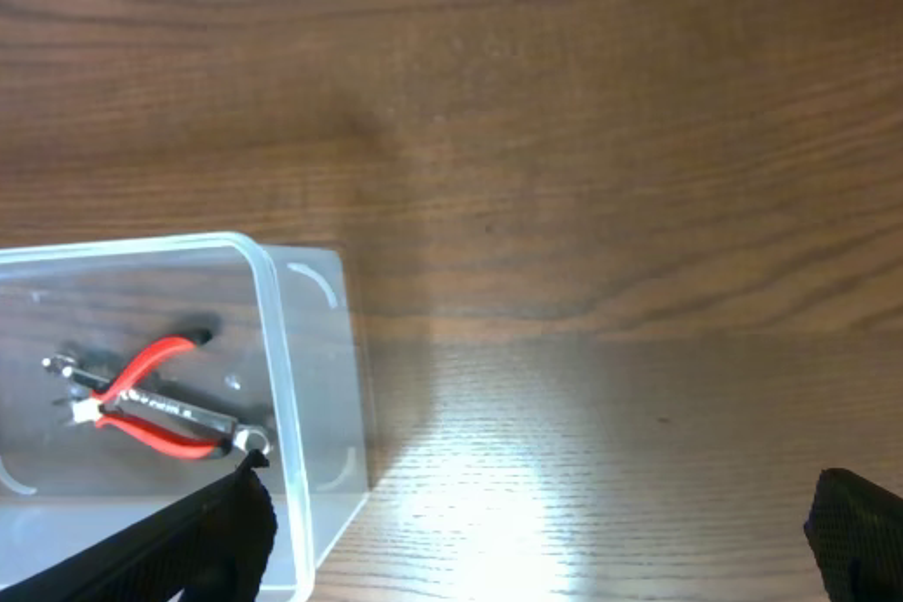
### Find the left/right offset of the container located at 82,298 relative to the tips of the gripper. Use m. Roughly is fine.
left by 0.30 m

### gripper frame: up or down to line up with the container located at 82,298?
down

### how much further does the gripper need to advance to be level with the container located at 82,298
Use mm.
264 mm

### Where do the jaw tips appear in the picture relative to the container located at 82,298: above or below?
below

